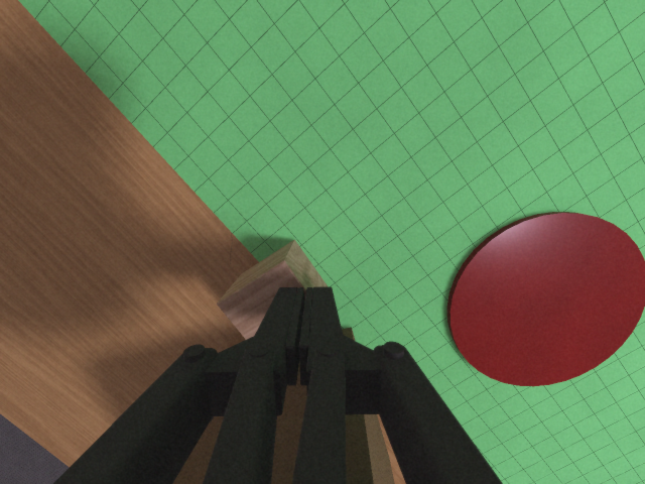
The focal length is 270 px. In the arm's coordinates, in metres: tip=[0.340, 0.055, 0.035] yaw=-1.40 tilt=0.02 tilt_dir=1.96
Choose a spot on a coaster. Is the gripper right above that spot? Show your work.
Coaster: at (546, 298)
Spot straight below the gripper: (305, 301)
Error right in the image ≈ 0.116 m
Error up in the image ≈ -0.015 m
Image right, in the arm's axes = (cos(yaw), sin(yaw)) = (cos(-1.40), sin(-1.40)) = (0.170, -0.985)
Image up, in the arm's axes = (-sin(yaw), cos(yaw)) = (0.985, 0.170)
Move = error right × image right + error up × image up = 0.116 × (0.170, -0.985) + (-0.015) × (0.985, 0.170) = (0.005, -0.117) m
New position = tip + move = (0.340, 0.055) + (0.005, -0.117) = (0.345, -0.062) m
Length of the move = √(0.005² + (-0.117)²) = 0.117 m
Lined up (within 0.02 m)? 0.117 ≥ 0.02, so no
